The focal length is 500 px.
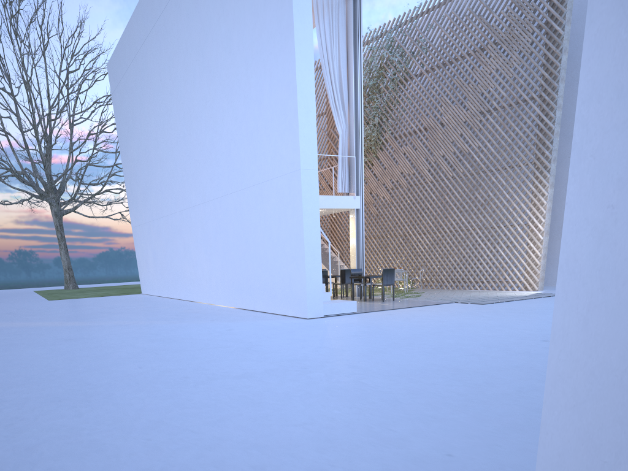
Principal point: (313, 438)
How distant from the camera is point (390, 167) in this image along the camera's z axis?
881cm

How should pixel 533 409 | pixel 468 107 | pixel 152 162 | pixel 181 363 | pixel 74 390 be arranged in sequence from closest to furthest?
pixel 533 409 < pixel 74 390 < pixel 181 363 < pixel 468 107 < pixel 152 162

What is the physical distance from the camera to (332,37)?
6558mm

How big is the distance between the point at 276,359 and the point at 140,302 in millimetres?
6662

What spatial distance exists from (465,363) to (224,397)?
4.47 ft

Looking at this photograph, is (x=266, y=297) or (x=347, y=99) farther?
(x=347, y=99)

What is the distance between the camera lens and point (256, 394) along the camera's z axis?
2401 mm

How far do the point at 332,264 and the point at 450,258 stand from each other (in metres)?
2.81

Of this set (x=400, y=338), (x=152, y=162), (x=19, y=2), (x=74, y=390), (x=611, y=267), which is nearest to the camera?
(x=611, y=267)

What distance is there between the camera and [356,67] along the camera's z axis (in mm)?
6731

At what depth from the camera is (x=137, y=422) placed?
80.9 inches

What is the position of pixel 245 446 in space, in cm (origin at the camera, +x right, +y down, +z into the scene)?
(-23, 3, 173)

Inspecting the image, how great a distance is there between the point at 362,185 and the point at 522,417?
21.0 ft

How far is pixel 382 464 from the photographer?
153 centimetres

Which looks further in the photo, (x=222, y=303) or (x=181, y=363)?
(x=222, y=303)

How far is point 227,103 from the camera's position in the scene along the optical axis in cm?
578

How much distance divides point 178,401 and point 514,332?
2.66 m

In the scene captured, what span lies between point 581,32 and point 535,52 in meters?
1.13

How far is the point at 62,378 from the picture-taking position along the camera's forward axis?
9.65ft

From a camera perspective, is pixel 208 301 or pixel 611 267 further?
pixel 208 301

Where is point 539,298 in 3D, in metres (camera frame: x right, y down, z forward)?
(2.79, -1.74, 6.26)

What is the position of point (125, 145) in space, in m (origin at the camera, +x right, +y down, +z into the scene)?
(-3.75, -5.82, 10.02)

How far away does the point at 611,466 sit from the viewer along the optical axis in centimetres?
65
